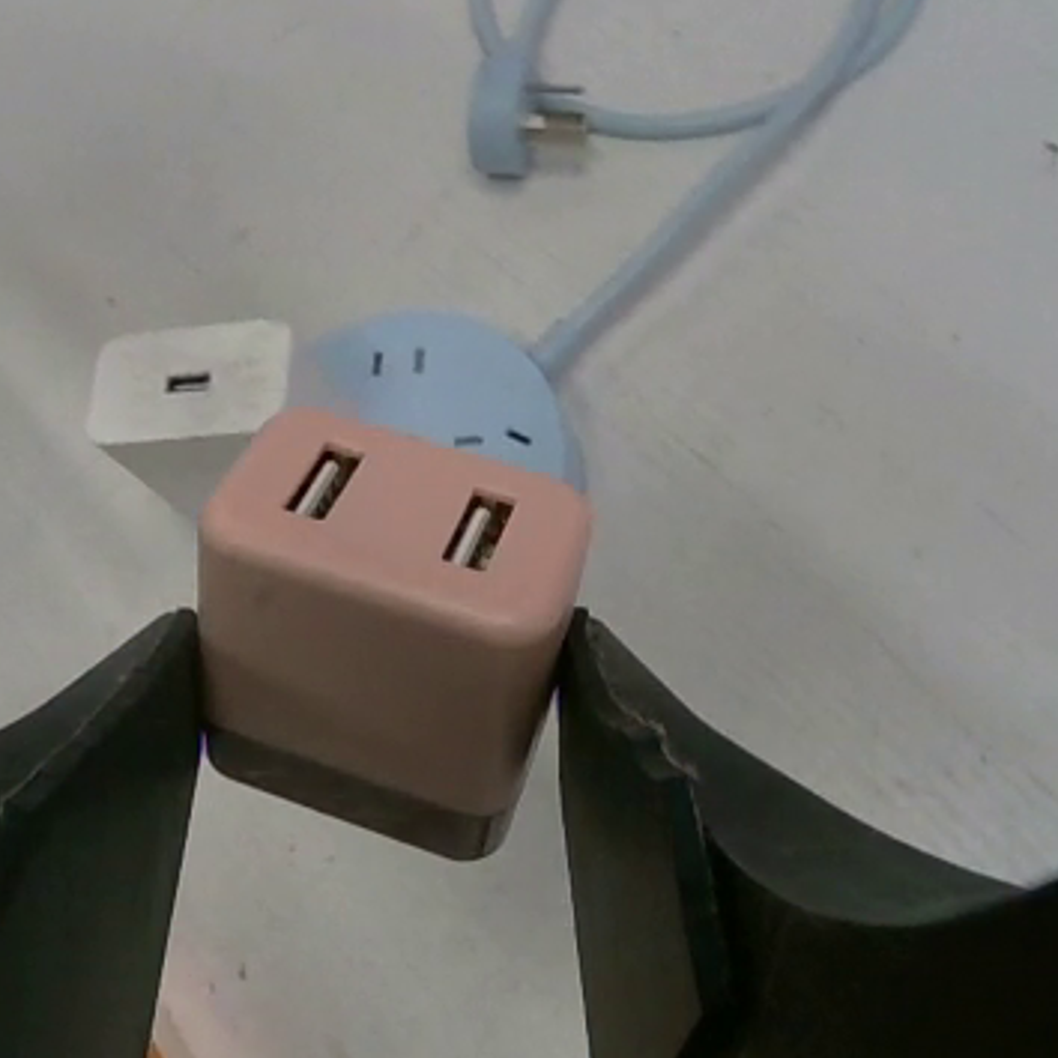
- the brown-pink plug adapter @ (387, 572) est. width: 1.5 inches
